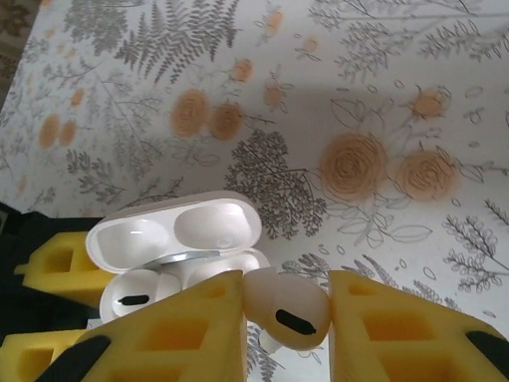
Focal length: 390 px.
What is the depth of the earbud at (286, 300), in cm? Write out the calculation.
Real size ≈ 1.4 cm
Edges: (274, 339), (295, 274)
Apparent size = √((295 − 274)² + (339 − 274)²) = 68 px
Depth = focal length × real size / apparent size = 390 × 1.4 / 68 = 8.0 cm
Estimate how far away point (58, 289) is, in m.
0.138
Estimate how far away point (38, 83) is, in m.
0.471
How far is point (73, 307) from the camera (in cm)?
16.2
